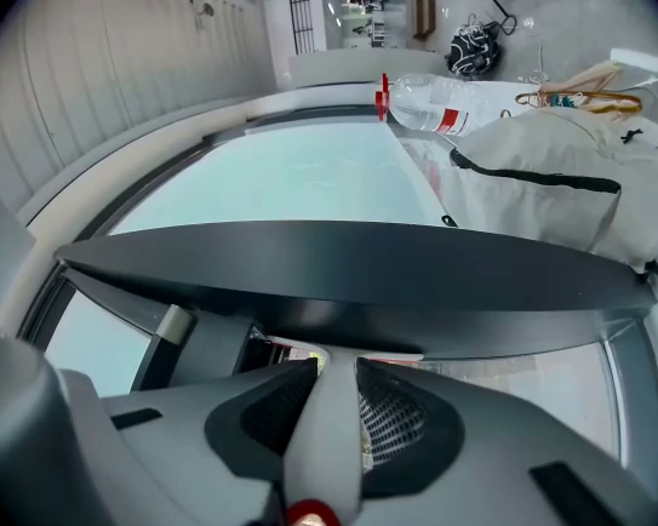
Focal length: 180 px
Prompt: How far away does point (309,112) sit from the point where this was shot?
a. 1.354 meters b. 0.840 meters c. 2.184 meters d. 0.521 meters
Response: a. 1.354 meters

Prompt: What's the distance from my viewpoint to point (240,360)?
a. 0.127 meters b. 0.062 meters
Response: a. 0.127 meters

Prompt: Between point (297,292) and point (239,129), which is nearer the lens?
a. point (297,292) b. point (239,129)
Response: a. point (297,292)

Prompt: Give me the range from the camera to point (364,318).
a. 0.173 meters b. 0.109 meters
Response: b. 0.109 meters

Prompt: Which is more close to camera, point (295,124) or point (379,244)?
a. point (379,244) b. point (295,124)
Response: a. point (379,244)

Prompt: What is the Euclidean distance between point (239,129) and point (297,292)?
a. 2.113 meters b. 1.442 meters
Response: a. 2.113 meters

